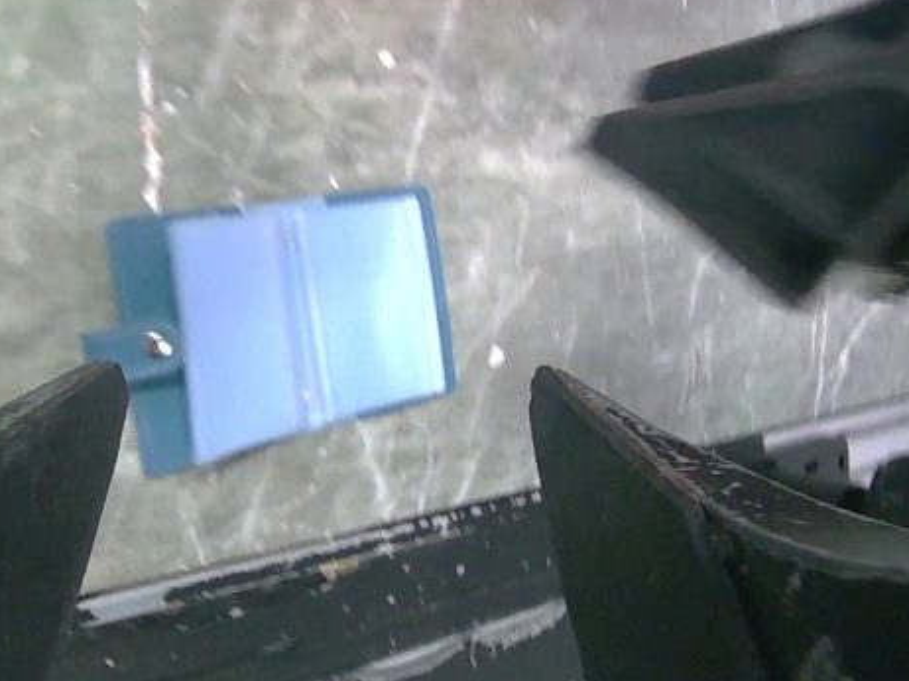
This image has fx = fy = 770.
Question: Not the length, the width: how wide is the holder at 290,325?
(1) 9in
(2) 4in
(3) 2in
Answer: 2

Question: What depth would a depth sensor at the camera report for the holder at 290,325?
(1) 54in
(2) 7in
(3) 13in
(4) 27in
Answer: 3

